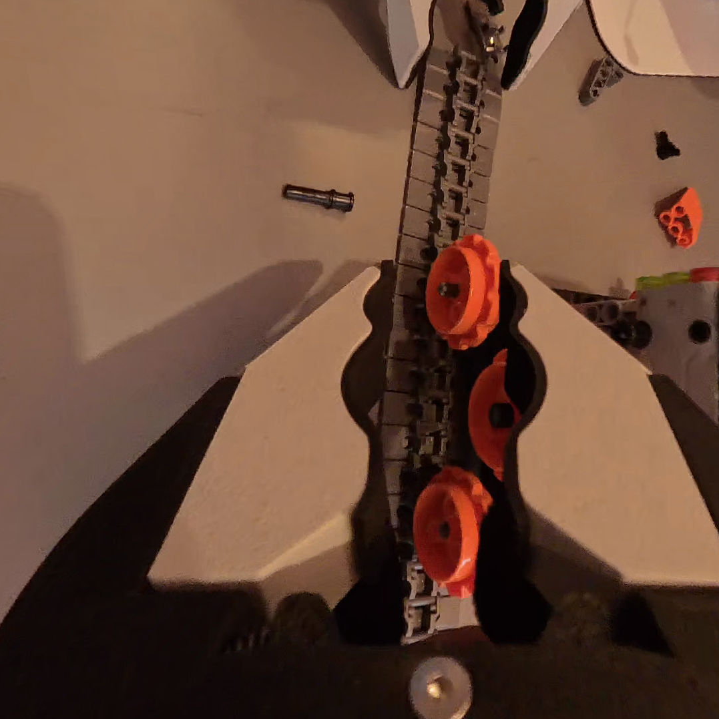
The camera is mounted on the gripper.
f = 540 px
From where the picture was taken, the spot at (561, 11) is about 0.179 meters away.
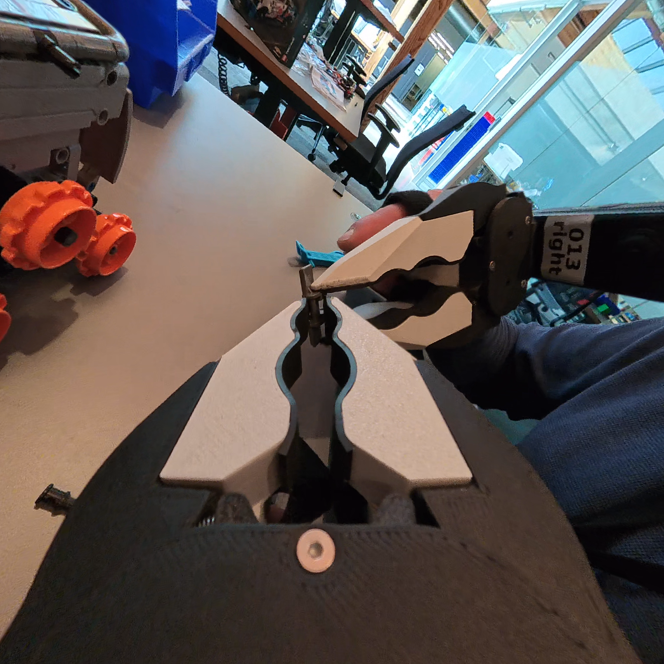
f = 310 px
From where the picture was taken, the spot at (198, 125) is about 0.349 meters away.
